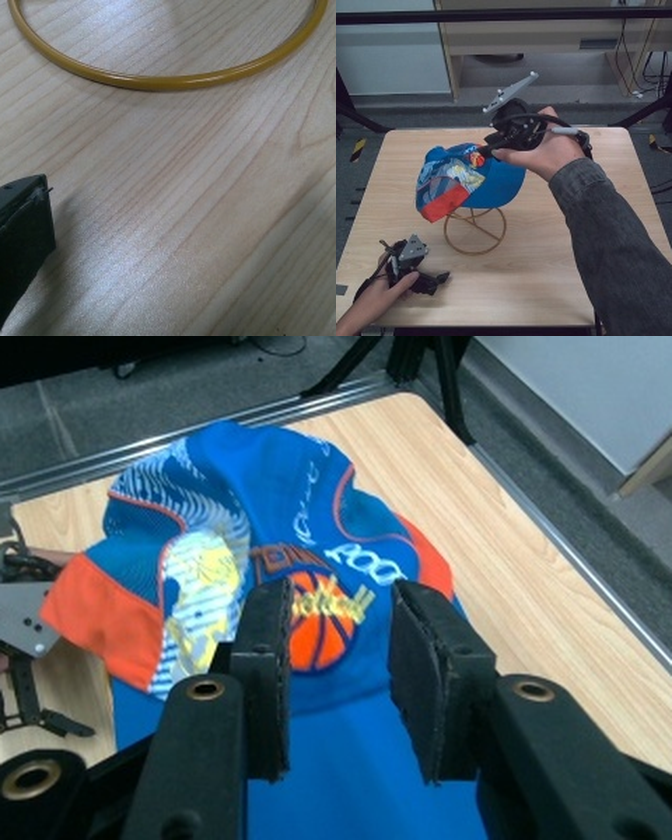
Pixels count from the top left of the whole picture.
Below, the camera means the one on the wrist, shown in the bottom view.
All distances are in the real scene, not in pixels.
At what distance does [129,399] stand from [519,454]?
4.107 ft

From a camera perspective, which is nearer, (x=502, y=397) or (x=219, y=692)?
(x=219, y=692)

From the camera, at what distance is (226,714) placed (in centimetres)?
6.2

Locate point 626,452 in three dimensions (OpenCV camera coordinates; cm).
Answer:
(82.3, -38.5, 135.4)

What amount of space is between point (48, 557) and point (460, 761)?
1.180ft

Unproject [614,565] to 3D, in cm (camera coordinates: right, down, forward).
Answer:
(76.0, -6.0, 130.6)

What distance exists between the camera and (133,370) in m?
1.470

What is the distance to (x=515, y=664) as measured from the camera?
0.439 metres

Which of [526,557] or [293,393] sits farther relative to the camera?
[293,393]

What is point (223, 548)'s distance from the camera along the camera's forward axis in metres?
0.164

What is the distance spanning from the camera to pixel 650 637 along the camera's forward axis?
1.193m

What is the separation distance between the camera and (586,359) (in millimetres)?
1324

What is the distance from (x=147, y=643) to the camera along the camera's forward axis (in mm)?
176

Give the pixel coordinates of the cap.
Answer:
(320, 547)

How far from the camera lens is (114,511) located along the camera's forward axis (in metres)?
0.229

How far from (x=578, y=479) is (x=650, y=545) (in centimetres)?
27.4

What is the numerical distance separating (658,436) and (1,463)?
180.6 centimetres

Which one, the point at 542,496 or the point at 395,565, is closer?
the point at 395,565
